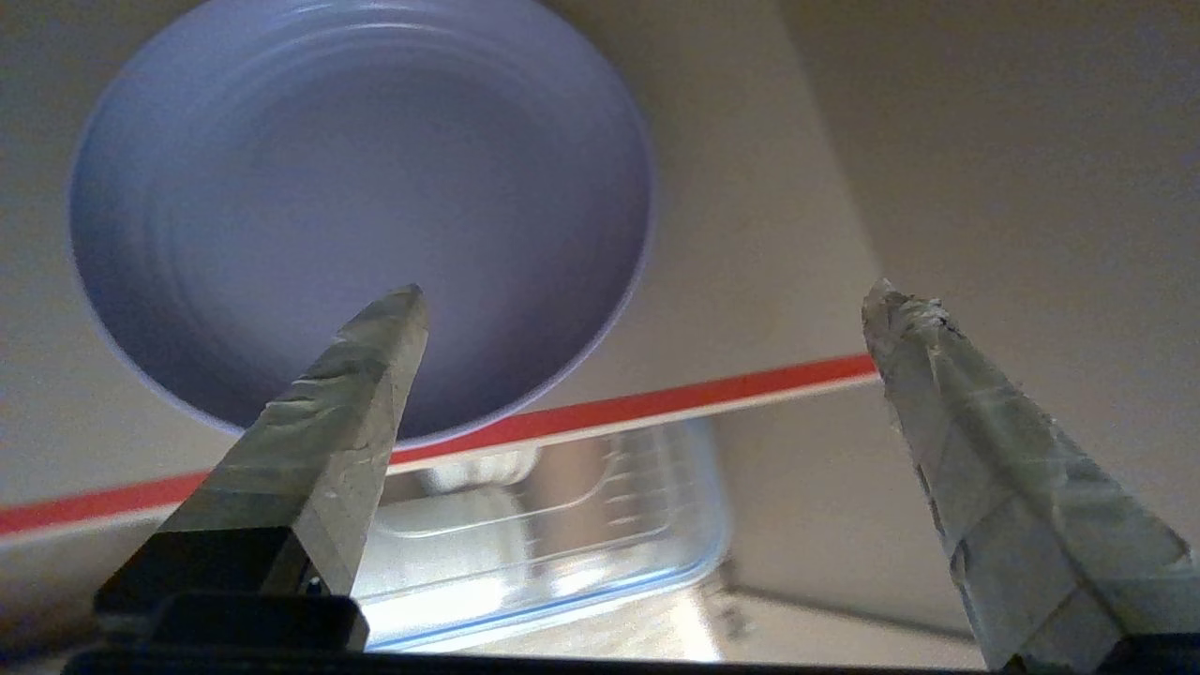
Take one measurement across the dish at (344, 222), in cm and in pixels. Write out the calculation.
Actual size ≈ 19.8 cm
Edges: (68, 222), (651, 222)
Size in pixels = 651 − 68 = 583 px
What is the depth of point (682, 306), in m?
0.236
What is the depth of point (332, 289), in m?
0.220
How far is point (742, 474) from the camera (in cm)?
42.6
